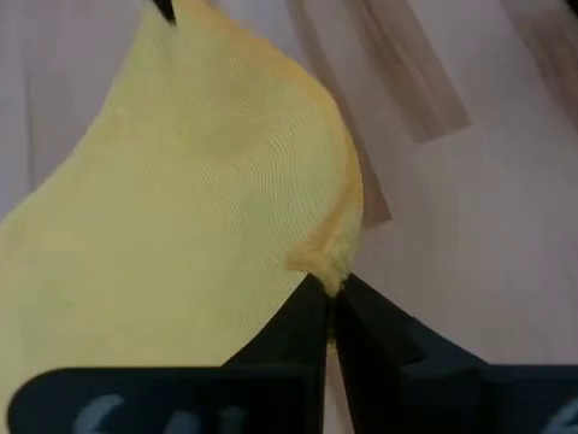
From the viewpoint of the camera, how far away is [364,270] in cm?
15.4

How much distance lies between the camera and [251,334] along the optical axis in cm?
15.4

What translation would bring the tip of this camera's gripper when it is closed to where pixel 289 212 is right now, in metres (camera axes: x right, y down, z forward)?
(-0.010, -0.022, 0.046)

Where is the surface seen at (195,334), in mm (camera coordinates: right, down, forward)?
(-39, 49, 160)

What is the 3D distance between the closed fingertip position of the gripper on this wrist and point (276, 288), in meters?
0.049

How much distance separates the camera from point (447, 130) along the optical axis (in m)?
0.161

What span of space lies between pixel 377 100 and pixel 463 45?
4.4 cm

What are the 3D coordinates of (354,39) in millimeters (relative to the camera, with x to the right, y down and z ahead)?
(31, -85, 187)

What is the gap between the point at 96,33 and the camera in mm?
239

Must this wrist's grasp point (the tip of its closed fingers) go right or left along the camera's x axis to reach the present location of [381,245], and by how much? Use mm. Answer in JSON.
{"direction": "right", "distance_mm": 26}

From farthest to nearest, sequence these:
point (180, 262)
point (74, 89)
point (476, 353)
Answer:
point (74, 89) > point (180, 262) > point (476, 353)

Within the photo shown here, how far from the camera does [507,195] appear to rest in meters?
0.147

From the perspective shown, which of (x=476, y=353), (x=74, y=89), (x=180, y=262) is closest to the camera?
(x=476, y=353)

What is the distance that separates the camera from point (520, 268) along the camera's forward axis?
139 mm

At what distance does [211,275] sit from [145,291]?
0.106ft

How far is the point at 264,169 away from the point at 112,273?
86 millimetres

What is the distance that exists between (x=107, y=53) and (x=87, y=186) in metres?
0.088

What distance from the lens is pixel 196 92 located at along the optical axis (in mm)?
183

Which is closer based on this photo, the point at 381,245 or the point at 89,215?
the point at 381,245

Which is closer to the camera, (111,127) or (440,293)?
(440,293)

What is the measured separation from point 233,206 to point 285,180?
27mm

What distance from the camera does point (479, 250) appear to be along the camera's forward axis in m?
0.145

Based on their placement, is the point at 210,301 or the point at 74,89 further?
the point at 74,89

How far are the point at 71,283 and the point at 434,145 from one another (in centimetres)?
17.5

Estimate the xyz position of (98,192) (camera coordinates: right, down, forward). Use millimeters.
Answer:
(-95, -12, 194)

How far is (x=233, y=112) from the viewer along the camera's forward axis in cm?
17.3

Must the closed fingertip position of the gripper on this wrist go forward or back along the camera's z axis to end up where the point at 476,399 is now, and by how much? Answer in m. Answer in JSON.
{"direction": "back", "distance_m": 0.073}
